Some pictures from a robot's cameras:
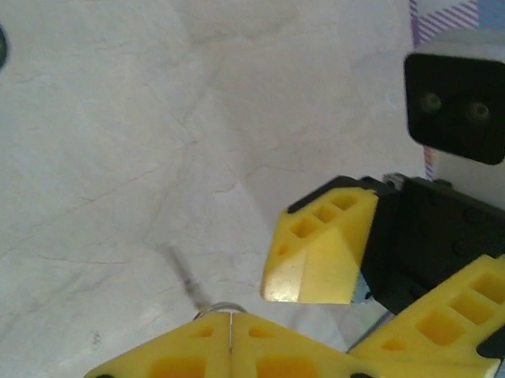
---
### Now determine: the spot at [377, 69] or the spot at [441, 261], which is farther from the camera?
Probably the spot at [377, 69].

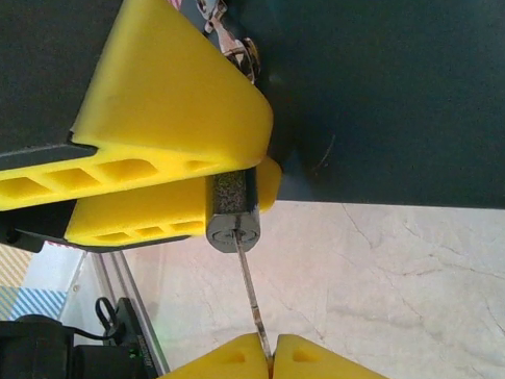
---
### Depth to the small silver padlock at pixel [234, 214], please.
Roughly 9.3 cm.

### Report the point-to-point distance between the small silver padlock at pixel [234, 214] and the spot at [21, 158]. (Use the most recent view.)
Close to 4.3 cm.

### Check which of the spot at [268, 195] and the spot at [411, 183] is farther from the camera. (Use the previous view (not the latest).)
Looks like the spot at [268, 195].

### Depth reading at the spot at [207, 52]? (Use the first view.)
Roughly 31.1 cm.

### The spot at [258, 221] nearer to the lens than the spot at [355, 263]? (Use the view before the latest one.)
No.

